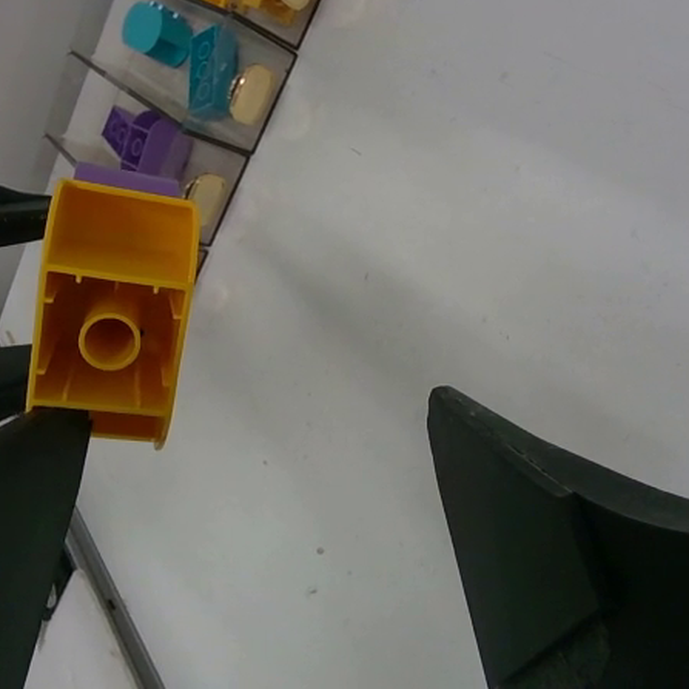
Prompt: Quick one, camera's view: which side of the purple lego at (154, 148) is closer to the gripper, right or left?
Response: Right.

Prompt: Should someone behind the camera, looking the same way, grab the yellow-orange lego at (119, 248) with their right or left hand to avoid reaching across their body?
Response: Left.

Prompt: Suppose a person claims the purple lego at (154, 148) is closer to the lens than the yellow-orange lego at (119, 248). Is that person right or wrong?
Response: Wrong.

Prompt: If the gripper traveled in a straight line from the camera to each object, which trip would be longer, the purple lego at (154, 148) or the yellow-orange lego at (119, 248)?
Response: The purple lego.

